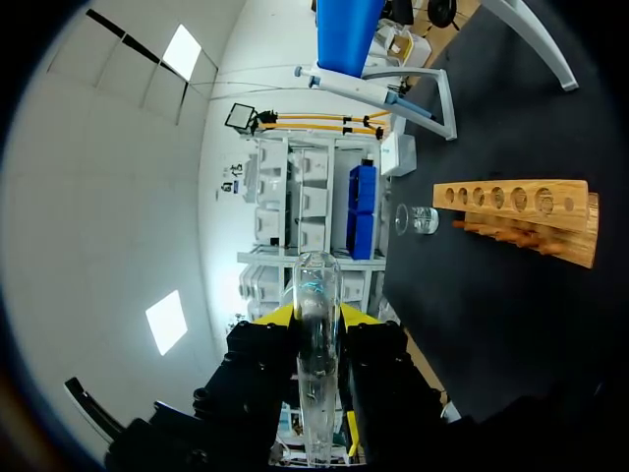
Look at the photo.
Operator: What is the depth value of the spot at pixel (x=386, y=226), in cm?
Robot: I'd estimate 214.6 centimeters.
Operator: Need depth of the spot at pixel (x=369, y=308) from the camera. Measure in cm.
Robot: It's roughly 228.9 centimeters from the lens.
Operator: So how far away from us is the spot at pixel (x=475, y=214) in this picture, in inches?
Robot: About 10.0 inches.
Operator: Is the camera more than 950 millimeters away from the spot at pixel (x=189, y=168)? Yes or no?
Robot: yes
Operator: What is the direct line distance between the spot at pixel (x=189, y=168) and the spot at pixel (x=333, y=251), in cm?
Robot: approx 202.2 centimeters
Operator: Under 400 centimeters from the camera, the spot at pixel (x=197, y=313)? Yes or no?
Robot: yes
